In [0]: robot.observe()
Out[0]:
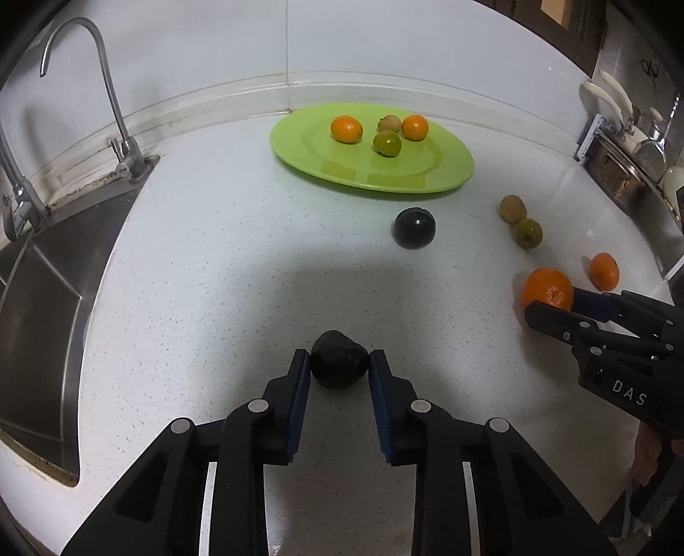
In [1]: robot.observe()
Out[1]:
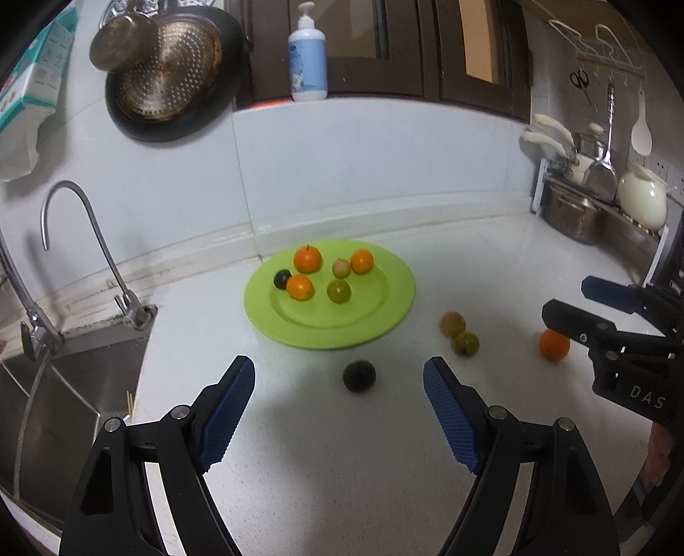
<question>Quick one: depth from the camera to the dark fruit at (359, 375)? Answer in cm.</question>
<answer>22.1 cm</answer>
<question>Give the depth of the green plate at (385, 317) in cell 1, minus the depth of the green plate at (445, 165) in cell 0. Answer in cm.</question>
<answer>5.2 cm</answer>
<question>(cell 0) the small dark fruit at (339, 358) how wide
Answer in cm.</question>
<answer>2.6 cm</answer>
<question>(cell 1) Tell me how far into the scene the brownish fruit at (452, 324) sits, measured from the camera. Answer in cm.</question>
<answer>26.2 cm</answer>
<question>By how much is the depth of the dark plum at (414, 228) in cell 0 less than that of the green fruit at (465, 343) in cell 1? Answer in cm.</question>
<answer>7.3 cm</answer>
